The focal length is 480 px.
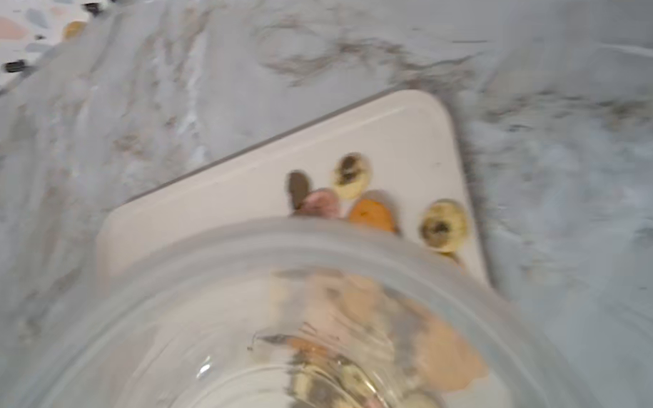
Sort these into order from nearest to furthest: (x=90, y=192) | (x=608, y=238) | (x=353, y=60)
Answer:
(x=608, y=238), (x=353, y=60), (x=90, y=192)

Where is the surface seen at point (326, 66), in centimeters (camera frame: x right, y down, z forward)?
(-0.2, -10.8, 39.9)

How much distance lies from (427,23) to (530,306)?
0.20 m

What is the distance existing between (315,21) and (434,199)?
7.44 inches

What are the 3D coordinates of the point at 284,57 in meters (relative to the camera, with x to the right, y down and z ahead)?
(-0.040, -0.125, 0.427)

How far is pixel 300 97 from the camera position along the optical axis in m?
0.41

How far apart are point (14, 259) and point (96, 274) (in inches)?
7.41

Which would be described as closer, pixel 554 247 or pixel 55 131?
pixel 554 247

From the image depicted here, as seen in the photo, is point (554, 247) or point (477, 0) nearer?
point (554, 247)

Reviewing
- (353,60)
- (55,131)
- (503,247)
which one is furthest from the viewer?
(55,131)

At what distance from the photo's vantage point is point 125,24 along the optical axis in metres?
0.57

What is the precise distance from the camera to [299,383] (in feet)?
0.37

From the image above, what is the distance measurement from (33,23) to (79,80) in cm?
13.4

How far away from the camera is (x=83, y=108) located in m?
0.59

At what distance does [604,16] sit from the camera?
0.30m

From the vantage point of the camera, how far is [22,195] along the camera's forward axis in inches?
24.67

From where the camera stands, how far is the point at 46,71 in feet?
2.16

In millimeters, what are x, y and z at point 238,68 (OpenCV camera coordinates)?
(-88, -123, 454)

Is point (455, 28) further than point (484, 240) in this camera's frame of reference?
Yes

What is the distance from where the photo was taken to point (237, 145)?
43.7cm

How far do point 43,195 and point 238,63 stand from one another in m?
0.34

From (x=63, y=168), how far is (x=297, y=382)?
0.58 metres

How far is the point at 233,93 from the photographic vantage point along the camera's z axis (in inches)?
17.73
